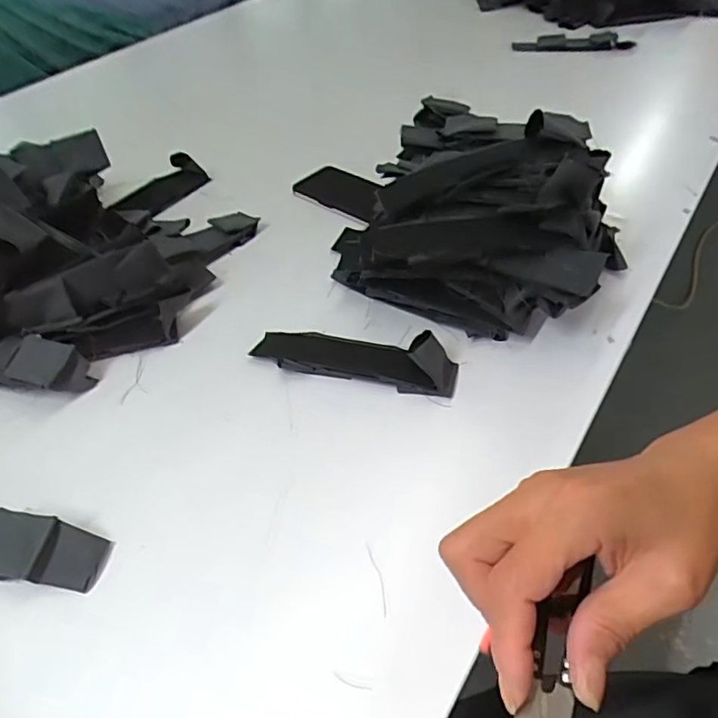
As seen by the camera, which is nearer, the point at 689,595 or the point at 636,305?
the point at 689,595

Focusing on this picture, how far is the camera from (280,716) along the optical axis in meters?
0.347

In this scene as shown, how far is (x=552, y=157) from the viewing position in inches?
20.69

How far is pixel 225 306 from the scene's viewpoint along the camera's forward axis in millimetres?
648

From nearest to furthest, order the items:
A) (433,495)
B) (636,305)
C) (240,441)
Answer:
(433,495) < (240,441) < (636,305)

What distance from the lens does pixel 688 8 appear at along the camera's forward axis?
114.1cm

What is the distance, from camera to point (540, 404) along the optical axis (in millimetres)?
509

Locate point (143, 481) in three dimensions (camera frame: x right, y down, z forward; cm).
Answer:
(-18.4, 10.4, 48.7)

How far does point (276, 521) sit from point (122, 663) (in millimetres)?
137

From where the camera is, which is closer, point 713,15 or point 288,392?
point 288,392

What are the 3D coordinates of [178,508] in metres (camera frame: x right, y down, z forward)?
(-0.146, 0.121, 0.464)

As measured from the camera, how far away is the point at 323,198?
79.9cm

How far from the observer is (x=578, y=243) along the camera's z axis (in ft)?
1.725

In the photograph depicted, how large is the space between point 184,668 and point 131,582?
7.8cm

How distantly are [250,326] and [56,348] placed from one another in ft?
0.619

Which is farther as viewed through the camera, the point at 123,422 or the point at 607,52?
the point at 607,52

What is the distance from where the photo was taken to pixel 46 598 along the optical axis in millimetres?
410

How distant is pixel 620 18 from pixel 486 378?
104.8cm

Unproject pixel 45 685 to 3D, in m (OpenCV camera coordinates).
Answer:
(-0.204, 0.212, 0.371)

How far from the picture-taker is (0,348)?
1.852ft

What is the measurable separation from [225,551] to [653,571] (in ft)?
1.049

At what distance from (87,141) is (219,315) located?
0.292 metres

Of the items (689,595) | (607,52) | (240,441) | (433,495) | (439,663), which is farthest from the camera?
(607,52)
